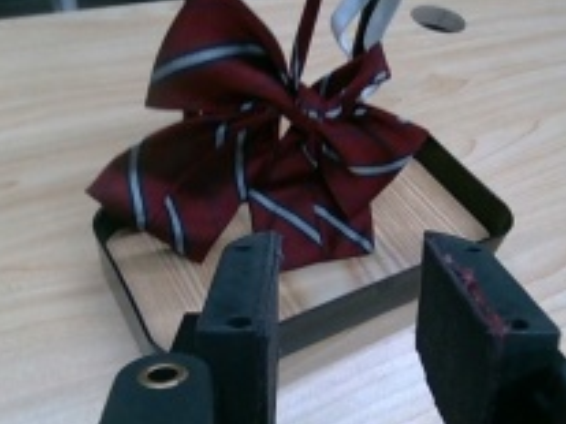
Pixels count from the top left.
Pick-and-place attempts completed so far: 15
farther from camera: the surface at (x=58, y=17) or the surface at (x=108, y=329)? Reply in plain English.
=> Of the surface at (x=58, y=17) and the surface at (x=108, y=329), the one farther from the camera is the surface at (x=58, y=17).
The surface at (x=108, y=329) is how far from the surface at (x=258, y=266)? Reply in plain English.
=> The surface at (x=108, y=329) lies at a distance from the surface at (x=258, y=266) of about 195 mm.
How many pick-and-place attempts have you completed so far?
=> 15 attempts
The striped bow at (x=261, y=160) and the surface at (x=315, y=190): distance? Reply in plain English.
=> The 3D distance between the striped bow at (x=261, y=160) and the surface at (x=315, y=190) comes to 34 mm.
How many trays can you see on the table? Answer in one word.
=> One
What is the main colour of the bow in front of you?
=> Dark red
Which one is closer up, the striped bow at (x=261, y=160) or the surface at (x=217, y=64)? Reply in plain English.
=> In this photo, of the striped bow at (x=261, y=160) and the surface at (x=217, y=64), the one closer to the camera is the surface at (x=217, y=64).
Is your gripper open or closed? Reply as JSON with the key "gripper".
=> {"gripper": "open"}
